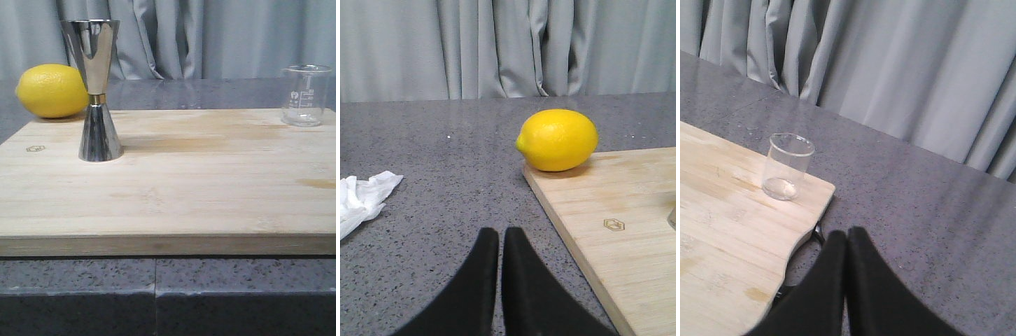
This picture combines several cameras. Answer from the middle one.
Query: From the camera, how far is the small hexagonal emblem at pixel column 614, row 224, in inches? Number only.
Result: 11.3
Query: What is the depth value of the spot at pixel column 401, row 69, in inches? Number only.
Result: 24.9
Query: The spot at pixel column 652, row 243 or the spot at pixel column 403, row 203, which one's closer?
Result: spot at pixel column 652, row 243
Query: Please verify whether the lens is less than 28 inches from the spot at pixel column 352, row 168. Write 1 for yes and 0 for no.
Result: 1
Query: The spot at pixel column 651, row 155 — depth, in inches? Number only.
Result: 16.4
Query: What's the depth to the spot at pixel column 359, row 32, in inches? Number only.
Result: 23.8
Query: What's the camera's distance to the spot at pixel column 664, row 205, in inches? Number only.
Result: 12.5
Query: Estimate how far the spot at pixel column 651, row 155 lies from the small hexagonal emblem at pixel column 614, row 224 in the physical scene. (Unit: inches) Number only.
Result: 6.5
